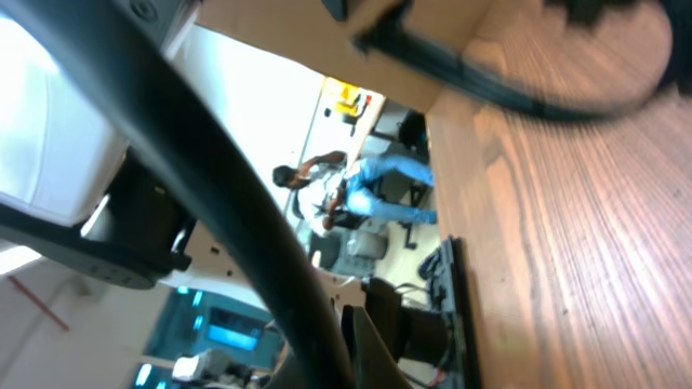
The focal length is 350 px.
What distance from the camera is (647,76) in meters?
0.293

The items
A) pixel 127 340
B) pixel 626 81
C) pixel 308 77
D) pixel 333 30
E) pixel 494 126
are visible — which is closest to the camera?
pixel 626 81

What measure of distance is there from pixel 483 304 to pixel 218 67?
2.752 metres

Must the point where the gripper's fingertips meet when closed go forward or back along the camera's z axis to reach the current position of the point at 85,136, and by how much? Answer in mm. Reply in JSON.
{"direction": "forward", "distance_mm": 68}

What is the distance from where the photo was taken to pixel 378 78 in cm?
77.9

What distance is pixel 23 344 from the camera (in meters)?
3.022

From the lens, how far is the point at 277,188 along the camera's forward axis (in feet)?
9.906

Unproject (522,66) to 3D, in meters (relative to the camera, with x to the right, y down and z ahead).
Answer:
(0.250, -0.176, 0.482)

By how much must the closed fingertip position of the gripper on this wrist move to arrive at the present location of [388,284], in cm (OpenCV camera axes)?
(5.6, 7.5, 32.6)

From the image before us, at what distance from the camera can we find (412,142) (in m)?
2.436

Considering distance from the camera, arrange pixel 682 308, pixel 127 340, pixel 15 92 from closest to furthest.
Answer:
1. pixel 15 92
2. pixel 682 308
3. pixel 127 340

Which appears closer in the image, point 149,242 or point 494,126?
point 149,242

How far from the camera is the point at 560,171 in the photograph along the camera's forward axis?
36.0 centimetres

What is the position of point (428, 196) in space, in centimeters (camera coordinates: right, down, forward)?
(63.1, 1.8, 256.8)

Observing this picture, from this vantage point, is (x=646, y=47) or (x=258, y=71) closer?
(x=646, y=47)

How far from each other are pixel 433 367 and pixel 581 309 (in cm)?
18.8

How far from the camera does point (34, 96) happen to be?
0.146m

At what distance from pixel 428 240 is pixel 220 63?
6.670 feet

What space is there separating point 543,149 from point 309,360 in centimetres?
41.8

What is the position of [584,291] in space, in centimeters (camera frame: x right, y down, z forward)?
(20.6, 8.3, 29.6)

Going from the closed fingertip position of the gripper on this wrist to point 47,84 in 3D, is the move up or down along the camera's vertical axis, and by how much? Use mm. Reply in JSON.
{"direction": "up", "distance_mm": 79}

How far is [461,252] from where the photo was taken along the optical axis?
50.7 centimetres

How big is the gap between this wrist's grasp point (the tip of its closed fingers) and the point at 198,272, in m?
0.224

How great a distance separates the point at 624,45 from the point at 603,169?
0.121 meters

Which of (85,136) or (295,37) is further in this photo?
(295,37)

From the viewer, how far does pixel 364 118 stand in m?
2.327

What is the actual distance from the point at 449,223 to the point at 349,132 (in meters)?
2.141
